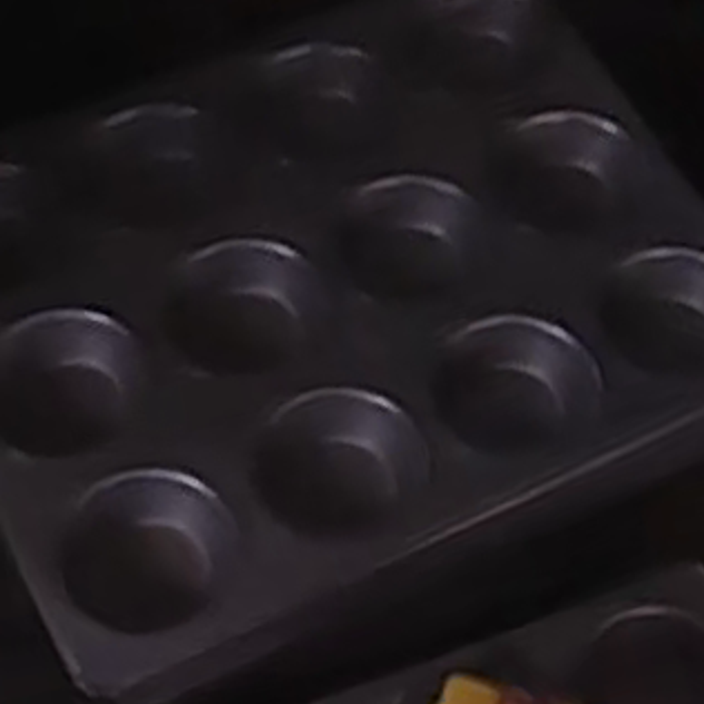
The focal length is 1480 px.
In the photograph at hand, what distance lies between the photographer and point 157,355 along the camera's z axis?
0.62 meters

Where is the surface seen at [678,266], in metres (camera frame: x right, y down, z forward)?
(0.143, -0.037, 0.651)

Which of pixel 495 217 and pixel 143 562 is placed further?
pixel 495 217

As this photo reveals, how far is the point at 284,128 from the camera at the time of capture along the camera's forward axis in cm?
66.4

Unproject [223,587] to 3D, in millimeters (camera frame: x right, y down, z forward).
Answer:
(-49, 91, 564)

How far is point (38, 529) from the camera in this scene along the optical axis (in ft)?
1.85

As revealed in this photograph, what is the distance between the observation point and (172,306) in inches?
24.74

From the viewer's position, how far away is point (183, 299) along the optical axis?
63.0 centimetres

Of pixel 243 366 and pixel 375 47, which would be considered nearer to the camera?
pixel 243 366

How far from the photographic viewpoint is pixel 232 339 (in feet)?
2.04

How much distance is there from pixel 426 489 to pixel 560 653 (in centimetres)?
9.0

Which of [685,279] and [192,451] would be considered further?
[685,279]

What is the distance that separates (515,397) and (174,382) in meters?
0.14

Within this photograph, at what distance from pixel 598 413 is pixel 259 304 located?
0.491ft

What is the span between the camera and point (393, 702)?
1.951 ft

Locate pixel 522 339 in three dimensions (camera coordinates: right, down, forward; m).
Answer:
(0.072, -0.005, 0.625)

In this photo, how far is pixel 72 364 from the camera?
616 millimetres

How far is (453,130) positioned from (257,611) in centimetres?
24.0

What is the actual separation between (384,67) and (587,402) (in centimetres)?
19.5

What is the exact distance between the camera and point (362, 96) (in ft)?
2.32

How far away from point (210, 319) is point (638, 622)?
22.3 centimetres
